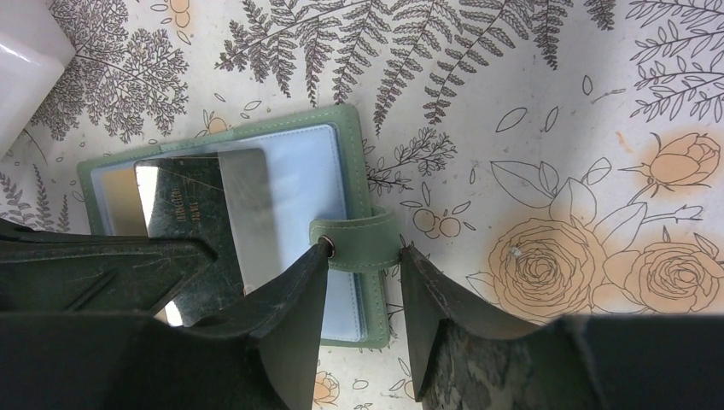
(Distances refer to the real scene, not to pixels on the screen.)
How far is it from pixel 185,272 over to pixel 83,231?
Just about 10.3 cm.

Verify: pixel 443,20 has smaller depth from the camera than pixel 83,231.
Yes.

Pixel 665,207 is how far from the camera?
About 12.3 cm from the camera.

Is pixel 588,116 less than 9 cm out from the lens?
No.

